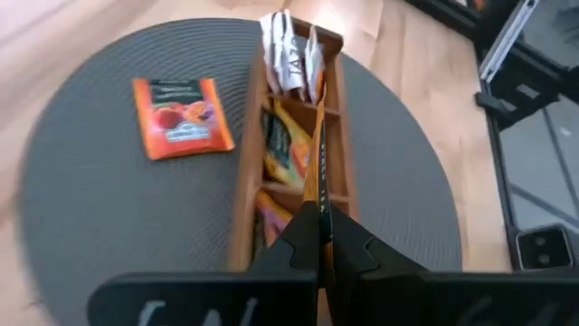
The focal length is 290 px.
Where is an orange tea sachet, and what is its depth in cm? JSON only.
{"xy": [182, 117], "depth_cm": 23.7}
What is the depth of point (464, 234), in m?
0.298
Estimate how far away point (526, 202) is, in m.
1.789
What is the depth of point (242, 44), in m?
0.311
